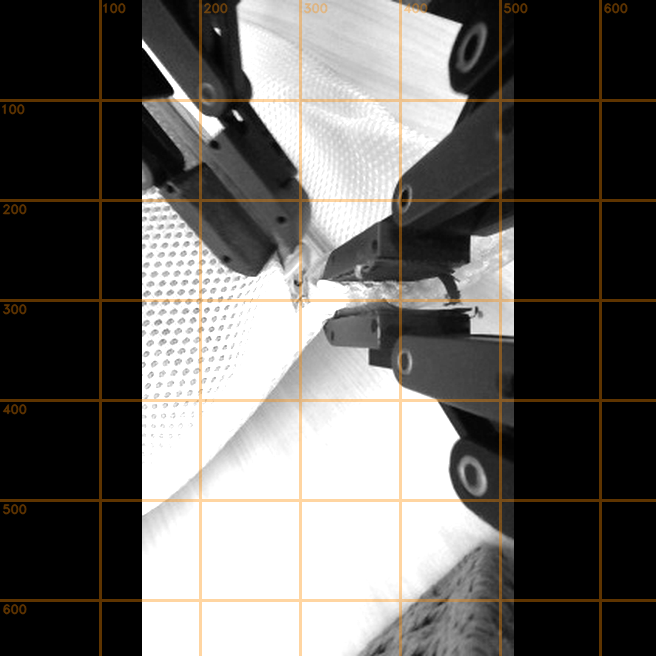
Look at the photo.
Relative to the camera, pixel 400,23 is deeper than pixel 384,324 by 10.7 centimeters.
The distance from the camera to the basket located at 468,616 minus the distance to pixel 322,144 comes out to -8.7 centimeters.
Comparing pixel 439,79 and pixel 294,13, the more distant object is pixel 294,13.
